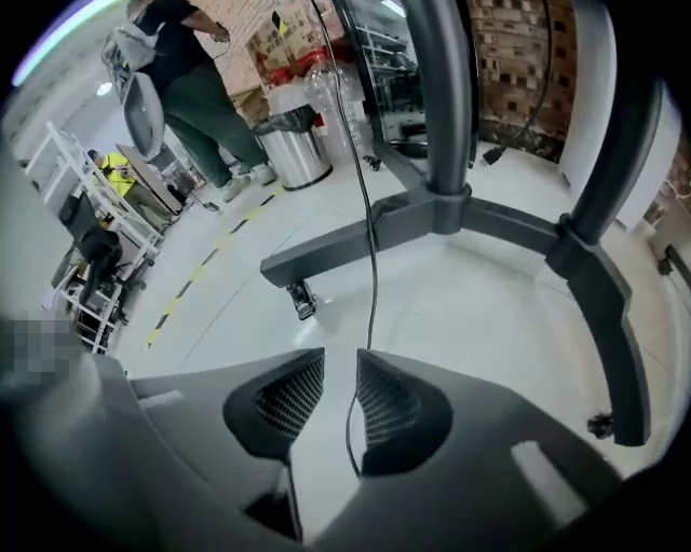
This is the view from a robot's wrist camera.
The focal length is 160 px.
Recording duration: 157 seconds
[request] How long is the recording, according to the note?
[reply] The recording lasts 157 seconds.
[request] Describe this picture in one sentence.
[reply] A wide-angle view past a gripper's two jaws shows a black wheeled stand on a shiny pale floor, with people and various furniture in an indoor workspace behind it.
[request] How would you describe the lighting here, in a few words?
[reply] Bright indoor lighting, dark corners
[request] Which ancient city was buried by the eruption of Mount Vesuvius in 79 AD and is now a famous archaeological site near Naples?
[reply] Pompeii was buried by that eruption.
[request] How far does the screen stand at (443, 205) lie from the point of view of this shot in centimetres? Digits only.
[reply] 17.5
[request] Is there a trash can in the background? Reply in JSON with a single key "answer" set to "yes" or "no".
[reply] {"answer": "yes"}
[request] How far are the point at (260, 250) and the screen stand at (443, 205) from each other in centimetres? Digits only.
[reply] 46.5
